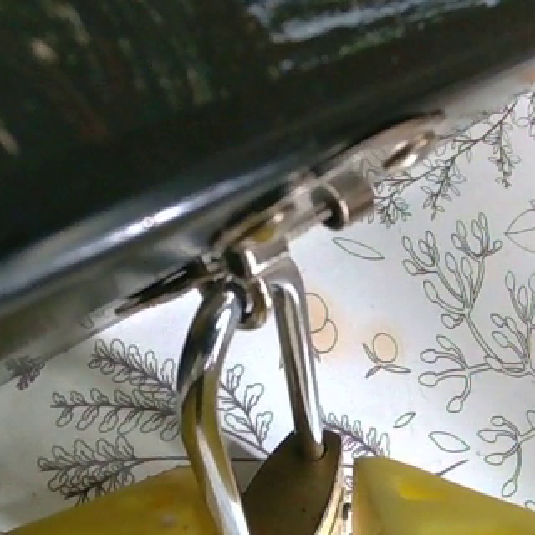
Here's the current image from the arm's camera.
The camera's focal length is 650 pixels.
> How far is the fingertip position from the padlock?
0.3 in
